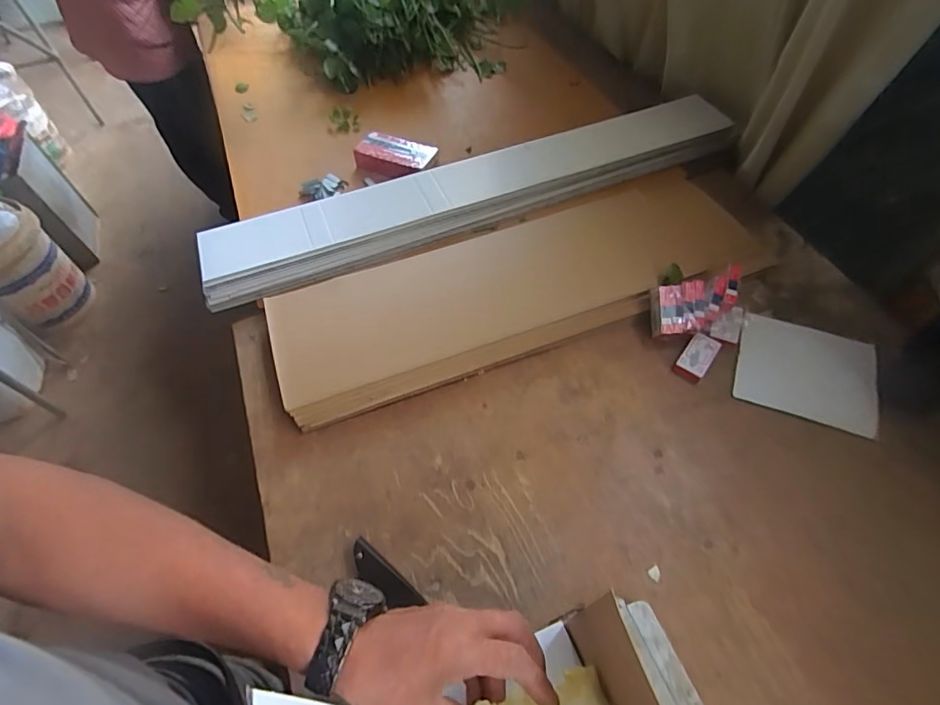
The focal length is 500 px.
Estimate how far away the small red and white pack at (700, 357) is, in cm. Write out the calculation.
Edges: (710, 336), (685, 377)
Physical size ≈ 6.6 cm
Size in the image = √((710 - 685)² + (377 - 336)²) = 48 px
Distance = focal length · physical size / size in the image = 500 · 6.6 / 48 = 68.8 cm
